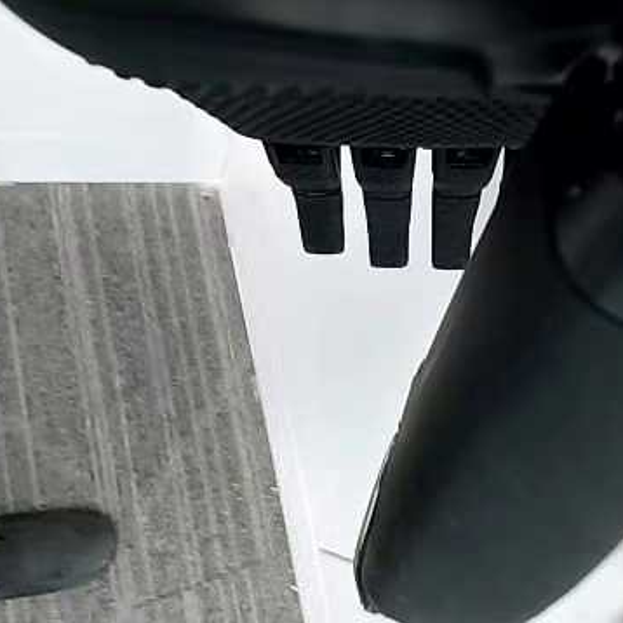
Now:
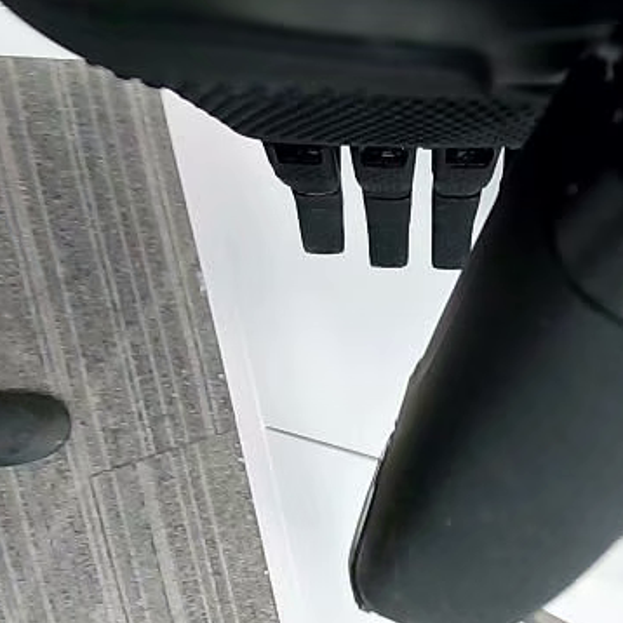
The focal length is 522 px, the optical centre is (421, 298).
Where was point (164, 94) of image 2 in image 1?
[225, 207]
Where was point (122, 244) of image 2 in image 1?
[179, 352]
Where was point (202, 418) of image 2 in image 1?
[254, 539]
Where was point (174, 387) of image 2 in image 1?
[226, 503]
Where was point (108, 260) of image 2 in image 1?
[165, 368]
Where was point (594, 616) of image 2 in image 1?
out of view
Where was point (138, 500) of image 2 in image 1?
out of view
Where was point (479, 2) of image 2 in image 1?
on the gripper
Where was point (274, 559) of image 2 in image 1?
out of view
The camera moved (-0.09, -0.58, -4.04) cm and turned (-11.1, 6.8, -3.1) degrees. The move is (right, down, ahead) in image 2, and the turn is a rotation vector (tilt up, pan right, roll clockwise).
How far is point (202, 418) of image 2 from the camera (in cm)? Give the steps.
Same point in image 1: (254, 539)
Lens distortion: small
Corrected for the turn = (254, 539) rotated by (11.1, -6.8, 3.1) degrees = (186, 422)
Shift in x = 186 - 202 = -16 px
Pixels from centre = 186 - 421 = -235 px
Depth = (focal length * move right - pixels from centre * move ahead) / shift = (522 * (-0.09) - (-235) * (-4.04)) / (-16) = (-46.98 - 949.4) / (-16) = -996.38 / (-16) = 62.3 cm
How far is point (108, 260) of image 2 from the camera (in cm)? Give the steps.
Same point in image 1: (165, 368)
Lens distortion: small
Corrected for the turn = (165, 368) rotated by (11.1, -6.8, 3.1) degrees = (83, 251)
Shift in x = 83 - 108 = -25 px
Pixels from centre = 83 - 421 = -338 px
Depth = (focal length * move right - pixels from centre * move ahead) / shift = (522 * (-0.09) - (-338) * (-4.04)) / (-25) = (-46.98 - 1365.52) / (-25) = -1412.5 / (-25) = 56.5 cm
